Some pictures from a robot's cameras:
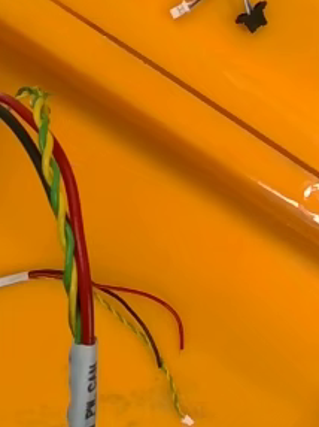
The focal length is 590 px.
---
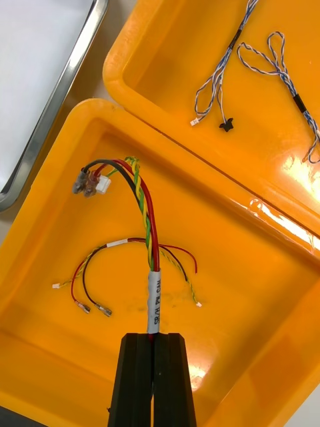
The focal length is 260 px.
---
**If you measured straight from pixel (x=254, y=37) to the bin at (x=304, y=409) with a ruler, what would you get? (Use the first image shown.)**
The distance is about 8 inches.

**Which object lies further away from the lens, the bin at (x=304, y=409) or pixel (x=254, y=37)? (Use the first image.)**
The bin at (x=304, y=409) is the more distant one.

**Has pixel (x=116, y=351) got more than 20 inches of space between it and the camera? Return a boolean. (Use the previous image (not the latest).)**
False

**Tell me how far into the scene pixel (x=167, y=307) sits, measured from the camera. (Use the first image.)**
Pixel (x=167, y=307) sits about 12 inches away.

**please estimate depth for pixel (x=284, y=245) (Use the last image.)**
Maybe 12 inches.

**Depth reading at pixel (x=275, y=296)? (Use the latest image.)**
Maybe 13 inches.

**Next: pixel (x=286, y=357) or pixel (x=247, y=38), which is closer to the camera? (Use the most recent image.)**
Pretty sure it's pixel (x=247, y=38).

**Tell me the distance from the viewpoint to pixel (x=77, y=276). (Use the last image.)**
Roughly 12 inches from the viewpoint.

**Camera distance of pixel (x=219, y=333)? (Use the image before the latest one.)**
I'd estimate 12 inches.

